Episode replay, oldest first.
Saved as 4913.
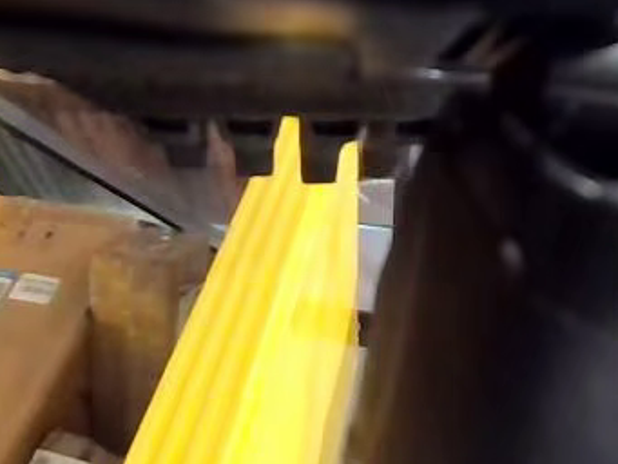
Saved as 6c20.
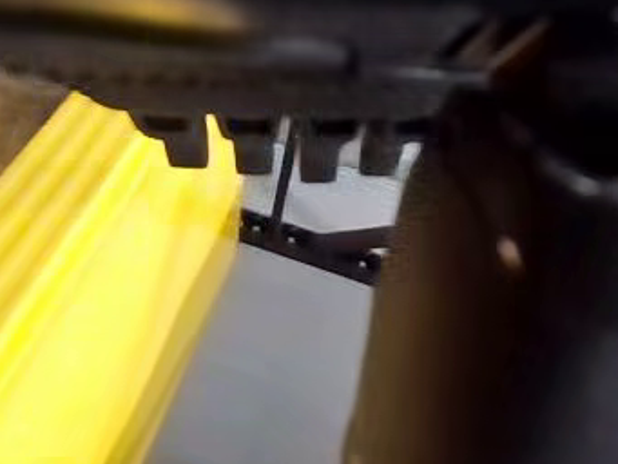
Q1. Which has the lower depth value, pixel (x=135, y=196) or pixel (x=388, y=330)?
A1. pixel (x=388, y=330)

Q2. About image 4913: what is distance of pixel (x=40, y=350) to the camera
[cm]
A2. 46.5

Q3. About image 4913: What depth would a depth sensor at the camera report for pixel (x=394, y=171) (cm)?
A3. 11.5

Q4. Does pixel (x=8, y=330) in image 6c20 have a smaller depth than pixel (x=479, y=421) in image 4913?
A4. No

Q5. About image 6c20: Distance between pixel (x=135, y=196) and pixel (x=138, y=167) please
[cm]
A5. 1.8

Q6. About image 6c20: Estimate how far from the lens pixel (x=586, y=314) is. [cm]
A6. 4.3

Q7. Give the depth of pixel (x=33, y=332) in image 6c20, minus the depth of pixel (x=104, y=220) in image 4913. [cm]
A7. -34.5

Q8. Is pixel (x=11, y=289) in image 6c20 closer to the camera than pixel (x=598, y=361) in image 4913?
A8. No

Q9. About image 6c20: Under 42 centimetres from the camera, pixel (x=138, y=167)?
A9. Yes

